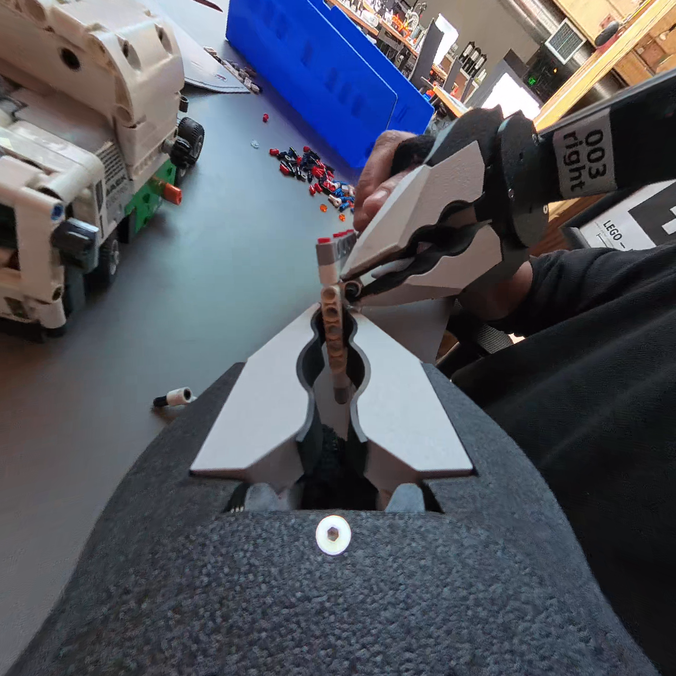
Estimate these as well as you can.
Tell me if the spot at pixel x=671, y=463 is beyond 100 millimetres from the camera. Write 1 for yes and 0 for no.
1

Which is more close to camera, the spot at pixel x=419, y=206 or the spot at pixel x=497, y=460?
spot at pixel x=497, y=460

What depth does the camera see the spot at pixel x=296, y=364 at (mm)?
95

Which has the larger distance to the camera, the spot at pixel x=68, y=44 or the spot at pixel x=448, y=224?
spot at pixel x=448, y=224

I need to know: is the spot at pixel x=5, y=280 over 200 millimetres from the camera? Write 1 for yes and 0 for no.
0

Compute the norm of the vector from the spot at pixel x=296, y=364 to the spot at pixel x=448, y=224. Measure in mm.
133

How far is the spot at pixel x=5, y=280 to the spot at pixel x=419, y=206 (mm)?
154

